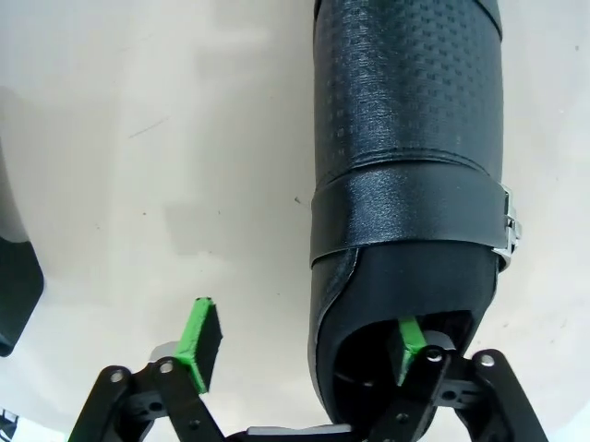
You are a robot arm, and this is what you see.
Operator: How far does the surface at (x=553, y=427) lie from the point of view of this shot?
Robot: I'd estimate 336 mm.
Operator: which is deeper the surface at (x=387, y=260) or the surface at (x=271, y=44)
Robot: The more distant is the surface at (x=271, y=44).
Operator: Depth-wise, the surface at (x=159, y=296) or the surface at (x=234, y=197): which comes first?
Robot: The surface at (x=234, y=197) is in front.
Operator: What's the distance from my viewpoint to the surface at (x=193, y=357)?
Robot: Looks like 99 mm.
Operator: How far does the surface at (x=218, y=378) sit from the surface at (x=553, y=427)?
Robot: Around 521 mm.
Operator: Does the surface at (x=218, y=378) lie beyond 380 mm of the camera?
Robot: no
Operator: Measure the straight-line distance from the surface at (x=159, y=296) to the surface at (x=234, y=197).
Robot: Approximately 93 mm.
